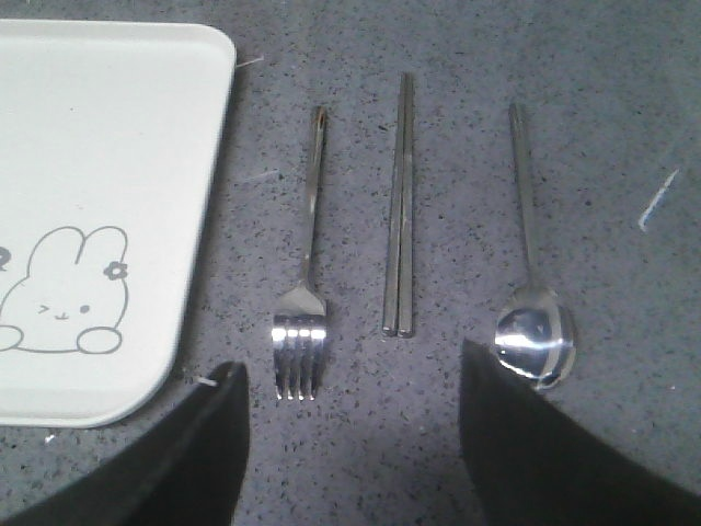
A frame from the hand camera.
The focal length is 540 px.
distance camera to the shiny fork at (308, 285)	268 mm.
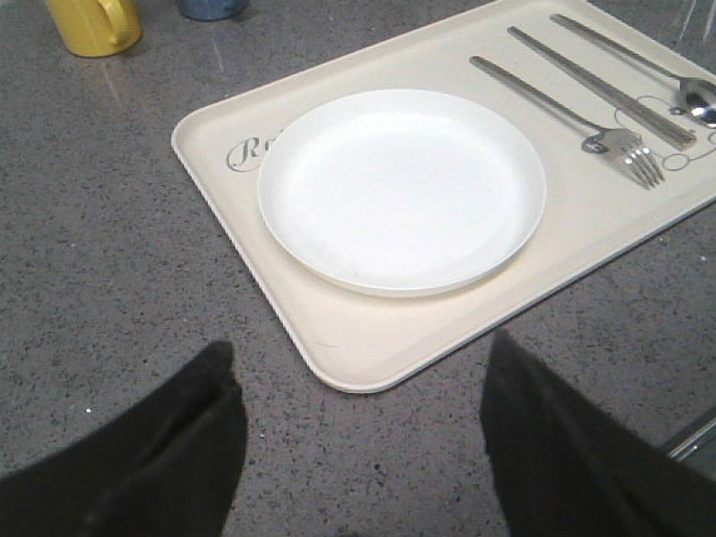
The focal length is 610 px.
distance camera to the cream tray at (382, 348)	333 mm.
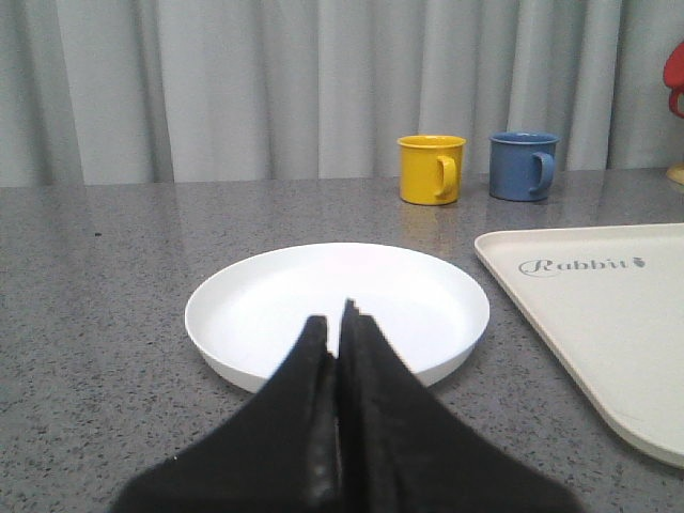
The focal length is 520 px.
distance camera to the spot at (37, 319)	350 mm.
